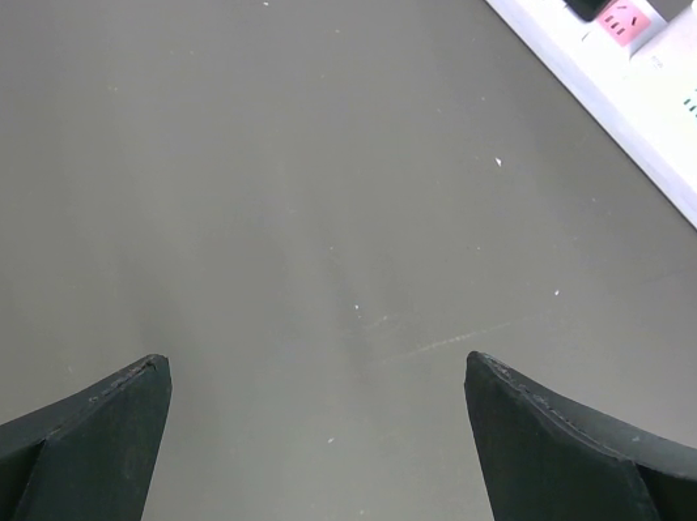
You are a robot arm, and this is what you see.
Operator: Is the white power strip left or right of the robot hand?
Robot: Right
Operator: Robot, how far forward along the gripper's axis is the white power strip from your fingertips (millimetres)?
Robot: ~261 millimeters
